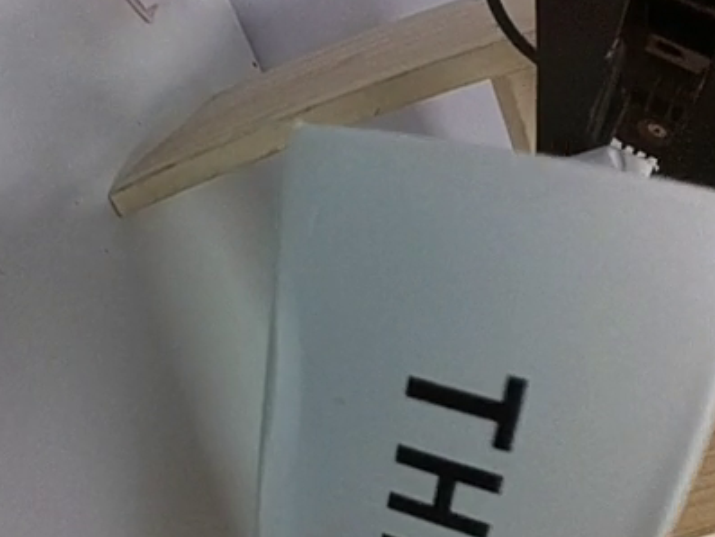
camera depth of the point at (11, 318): 21.2 cm
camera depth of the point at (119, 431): 25.3 cm
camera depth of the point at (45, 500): 19.9 cm
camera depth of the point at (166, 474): 27.5 cm
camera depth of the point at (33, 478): 19.7 cm
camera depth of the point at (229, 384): 35.6 cm
